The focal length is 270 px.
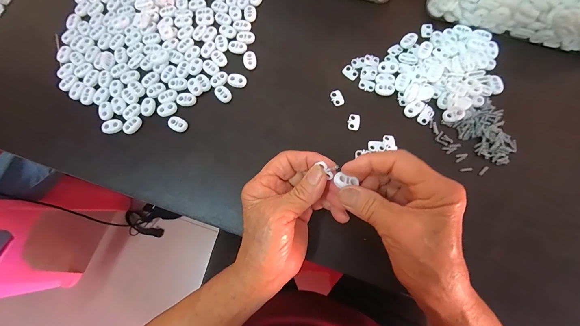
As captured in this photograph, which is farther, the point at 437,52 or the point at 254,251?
the point at 437,52

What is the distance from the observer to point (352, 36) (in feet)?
1.094

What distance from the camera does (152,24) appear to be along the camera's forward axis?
34.0 cm

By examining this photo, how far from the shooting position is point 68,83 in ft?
1.069

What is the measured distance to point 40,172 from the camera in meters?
0.683

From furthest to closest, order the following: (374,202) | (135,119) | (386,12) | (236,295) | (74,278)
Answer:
(74,278) > (386,12) > (135,119) > (236,295) > (374,202)

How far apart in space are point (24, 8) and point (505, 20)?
0.619m

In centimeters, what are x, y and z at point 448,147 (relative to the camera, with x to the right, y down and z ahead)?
(17.6, -1.7, 29.4)

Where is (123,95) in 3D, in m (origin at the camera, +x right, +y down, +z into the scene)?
(-0.195, -0.080, 0.319)

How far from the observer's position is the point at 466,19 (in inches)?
12.47

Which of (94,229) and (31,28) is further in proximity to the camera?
(94,229)

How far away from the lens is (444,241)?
17.6 centimetres

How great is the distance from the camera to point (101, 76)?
32.7 centimetres

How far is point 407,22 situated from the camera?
0.337m

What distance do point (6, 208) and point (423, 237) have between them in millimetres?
867

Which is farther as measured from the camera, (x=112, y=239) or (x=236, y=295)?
(x=112, y=239)

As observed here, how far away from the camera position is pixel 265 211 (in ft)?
0.706

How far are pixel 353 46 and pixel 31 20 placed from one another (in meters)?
0.456

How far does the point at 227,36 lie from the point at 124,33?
129 mm

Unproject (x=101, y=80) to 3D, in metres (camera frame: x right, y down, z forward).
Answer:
(-0.225, -0.099, 0.325)

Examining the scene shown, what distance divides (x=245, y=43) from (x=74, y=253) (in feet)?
3.927

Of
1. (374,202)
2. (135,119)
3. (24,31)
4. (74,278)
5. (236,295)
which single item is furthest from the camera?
(74,278)

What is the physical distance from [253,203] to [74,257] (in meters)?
1.236
